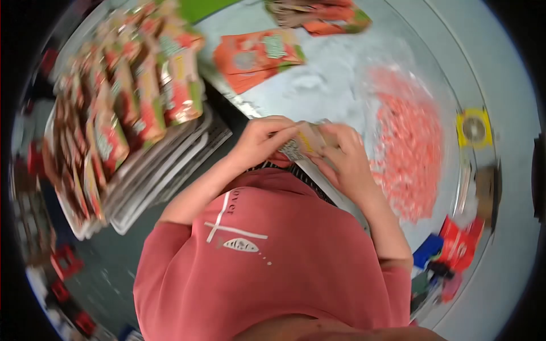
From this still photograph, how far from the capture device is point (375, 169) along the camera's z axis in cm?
51.2

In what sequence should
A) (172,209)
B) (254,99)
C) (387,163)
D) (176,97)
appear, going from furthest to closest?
(387,163) > (254,99) > (172,209) > (176,97)

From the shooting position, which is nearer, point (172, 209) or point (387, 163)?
point (172, 209)

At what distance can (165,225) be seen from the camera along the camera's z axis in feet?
0.888

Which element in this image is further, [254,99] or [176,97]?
[254,99]

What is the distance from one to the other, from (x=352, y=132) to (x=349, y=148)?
0.101 ft

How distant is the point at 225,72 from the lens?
0.412 m

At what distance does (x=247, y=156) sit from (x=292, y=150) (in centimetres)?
10.0

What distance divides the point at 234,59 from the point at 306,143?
34.7 cm

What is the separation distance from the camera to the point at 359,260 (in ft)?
0.712

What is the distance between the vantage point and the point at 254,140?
28.0cm

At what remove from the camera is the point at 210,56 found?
39.4 centimetres

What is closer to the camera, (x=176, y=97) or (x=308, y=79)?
(x=176, y=97)

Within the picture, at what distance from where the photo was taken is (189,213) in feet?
0.937

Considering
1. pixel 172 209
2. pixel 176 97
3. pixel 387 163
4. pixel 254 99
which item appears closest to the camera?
pixel 176 97

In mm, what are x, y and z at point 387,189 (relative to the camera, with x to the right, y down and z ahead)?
(361, 40, 497)

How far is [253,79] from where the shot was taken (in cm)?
43.0

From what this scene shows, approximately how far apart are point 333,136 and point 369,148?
12.52 inches

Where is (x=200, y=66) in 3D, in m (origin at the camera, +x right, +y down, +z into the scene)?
(-0.230, -0.329, 0.401)

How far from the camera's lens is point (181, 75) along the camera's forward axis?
9.56 inches

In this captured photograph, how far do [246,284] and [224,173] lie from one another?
0.186m

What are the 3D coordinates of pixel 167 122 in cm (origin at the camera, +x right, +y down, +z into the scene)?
(-19.9, -9.9, 25.9)

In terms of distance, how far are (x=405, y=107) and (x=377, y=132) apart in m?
0.148
